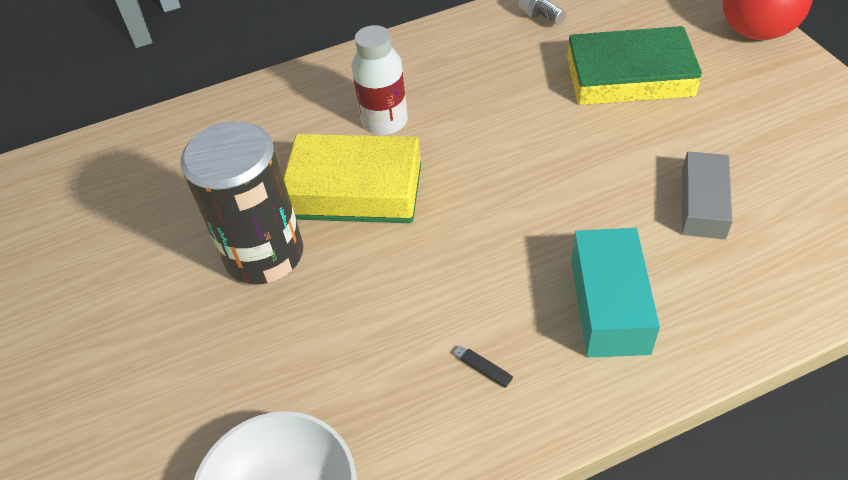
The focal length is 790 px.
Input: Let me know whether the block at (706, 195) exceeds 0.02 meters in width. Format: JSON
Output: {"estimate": true}
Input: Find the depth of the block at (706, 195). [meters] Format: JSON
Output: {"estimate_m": 0.626}
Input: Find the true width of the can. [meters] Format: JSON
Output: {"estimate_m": 0.064}
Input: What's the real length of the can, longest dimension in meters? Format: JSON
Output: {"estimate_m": 0.132}
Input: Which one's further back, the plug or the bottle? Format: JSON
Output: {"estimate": "bottle"}
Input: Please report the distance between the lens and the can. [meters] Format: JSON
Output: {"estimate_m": 0.550}
